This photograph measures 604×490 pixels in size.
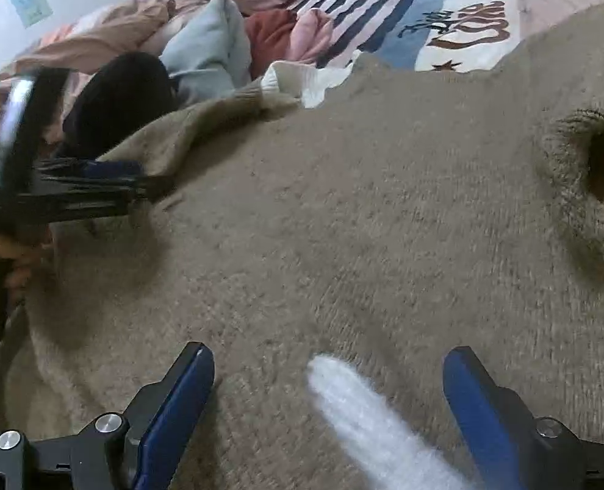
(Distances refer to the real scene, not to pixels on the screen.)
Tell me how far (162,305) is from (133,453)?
150 mm

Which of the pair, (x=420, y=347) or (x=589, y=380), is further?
(x=420, y=347)

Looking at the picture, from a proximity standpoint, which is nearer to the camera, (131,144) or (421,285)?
(421,285)

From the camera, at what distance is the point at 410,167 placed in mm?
220

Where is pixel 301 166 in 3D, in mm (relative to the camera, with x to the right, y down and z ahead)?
(-1, -57, 269)

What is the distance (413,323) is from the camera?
148 mm

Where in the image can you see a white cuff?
(395, 485)

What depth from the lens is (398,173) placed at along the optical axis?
220mm

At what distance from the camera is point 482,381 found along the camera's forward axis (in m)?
0.08

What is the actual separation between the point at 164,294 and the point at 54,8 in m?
3.12

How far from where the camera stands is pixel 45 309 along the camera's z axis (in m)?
0.24

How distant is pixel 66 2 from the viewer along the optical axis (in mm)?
2040

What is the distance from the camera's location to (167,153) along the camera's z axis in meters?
0.32

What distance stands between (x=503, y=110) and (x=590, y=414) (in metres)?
0.19

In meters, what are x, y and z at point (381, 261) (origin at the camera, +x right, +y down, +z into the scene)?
(0.038, 0.008, 0.178)

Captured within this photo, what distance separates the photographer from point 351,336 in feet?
0.49

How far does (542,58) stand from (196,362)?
0.24 m

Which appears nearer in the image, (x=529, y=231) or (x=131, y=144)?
(x=529, y=231)

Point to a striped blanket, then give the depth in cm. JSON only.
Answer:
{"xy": [382, 3], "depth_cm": 63.5}
